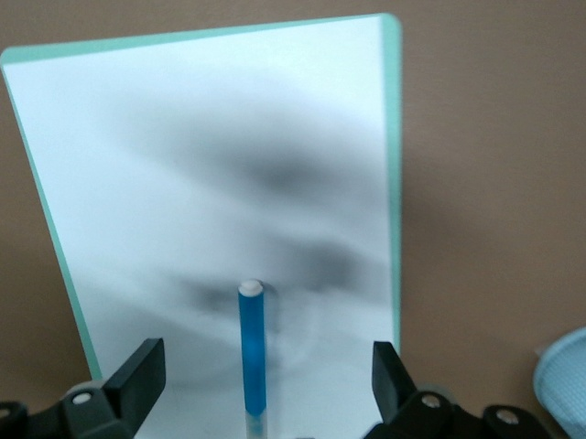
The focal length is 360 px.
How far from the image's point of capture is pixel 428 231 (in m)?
0.223

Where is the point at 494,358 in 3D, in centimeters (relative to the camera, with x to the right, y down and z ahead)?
(14.1, 9.7, 24.8)

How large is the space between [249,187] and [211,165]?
1.00 inches

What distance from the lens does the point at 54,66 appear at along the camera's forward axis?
7.78 inches

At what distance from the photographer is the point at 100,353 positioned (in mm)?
250

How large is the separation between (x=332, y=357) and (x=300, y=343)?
2.5 centimetres

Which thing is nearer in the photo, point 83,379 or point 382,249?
point 382,249

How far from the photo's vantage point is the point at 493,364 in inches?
9.84

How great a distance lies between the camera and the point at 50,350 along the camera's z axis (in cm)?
25.2

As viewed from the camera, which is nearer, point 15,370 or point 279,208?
point 279,208

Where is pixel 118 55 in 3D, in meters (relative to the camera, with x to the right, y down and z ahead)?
(-0.098, -0.093, 0.196)

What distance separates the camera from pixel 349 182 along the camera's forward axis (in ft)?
0.700

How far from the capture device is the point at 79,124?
0.677ft

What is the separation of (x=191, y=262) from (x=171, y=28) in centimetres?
13.8

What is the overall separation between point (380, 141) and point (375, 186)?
2.7cm

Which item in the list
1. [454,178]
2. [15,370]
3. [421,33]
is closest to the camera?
[421,33]

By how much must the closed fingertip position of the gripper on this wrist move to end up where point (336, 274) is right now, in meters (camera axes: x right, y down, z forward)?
(0.038, -0.025, 0.066)

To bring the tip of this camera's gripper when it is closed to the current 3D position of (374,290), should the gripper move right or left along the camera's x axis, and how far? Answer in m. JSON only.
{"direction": "right", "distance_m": 0.063}

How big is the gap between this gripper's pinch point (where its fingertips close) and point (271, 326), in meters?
0.079

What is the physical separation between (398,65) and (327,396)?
226 millimetres

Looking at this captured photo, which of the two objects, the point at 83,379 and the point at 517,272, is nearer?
the point at 517,272

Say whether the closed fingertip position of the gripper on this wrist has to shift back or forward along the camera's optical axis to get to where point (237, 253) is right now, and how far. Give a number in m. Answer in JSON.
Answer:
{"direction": "forward", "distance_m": 0.063}

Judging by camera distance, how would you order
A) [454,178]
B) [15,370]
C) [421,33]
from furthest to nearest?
[15,370]
[454,178]
[421,33]

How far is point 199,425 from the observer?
0.873ft

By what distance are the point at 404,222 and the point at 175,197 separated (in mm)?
143

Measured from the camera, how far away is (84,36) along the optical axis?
19.4cm

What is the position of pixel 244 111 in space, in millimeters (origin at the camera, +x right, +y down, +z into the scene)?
(-29, -63, 203)
